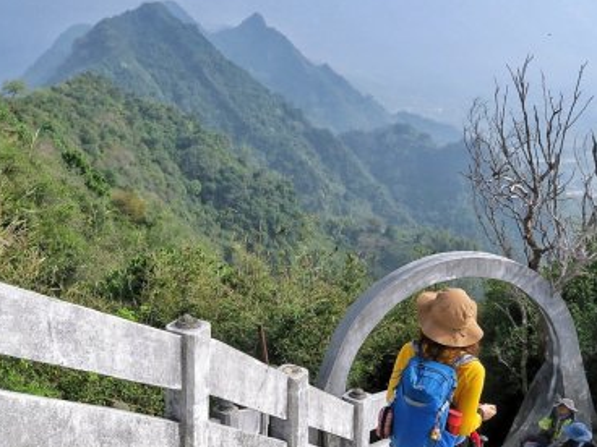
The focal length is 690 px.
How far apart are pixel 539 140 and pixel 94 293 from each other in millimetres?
7470

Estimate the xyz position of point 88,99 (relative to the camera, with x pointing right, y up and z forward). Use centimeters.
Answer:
(-2063, 1216, 6720)

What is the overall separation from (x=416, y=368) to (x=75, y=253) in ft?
59.9

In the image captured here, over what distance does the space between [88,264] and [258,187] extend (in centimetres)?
5285

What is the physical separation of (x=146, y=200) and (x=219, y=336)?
1375 inches

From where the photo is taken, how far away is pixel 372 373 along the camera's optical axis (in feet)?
31.0

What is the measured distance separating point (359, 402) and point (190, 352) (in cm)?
214

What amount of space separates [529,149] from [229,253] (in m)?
41.8

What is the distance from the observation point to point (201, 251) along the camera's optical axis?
14.4 meters

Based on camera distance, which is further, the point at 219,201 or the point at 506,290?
the point at 219,201

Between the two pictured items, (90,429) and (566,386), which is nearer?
(90,429)

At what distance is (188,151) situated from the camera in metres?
72.7

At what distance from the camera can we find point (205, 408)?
3.62m

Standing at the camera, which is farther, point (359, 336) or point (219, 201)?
point (219, 201)

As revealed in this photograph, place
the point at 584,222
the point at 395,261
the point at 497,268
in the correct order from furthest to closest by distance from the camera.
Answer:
1. the point at 395,261
2. the point at 584,222
3. the point at 497,268

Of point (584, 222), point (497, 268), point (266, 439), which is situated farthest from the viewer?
point (584, 222)

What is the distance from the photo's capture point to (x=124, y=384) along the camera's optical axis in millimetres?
6652

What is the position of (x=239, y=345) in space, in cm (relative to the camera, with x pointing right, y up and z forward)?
(-85, -175, 970)

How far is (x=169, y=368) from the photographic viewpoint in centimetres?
336

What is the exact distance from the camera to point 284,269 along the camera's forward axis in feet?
43.0

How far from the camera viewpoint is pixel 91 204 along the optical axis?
93.5 feet

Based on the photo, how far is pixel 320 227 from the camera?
232 ft

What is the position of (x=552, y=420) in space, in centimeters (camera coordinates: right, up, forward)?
(266, -208, 740)
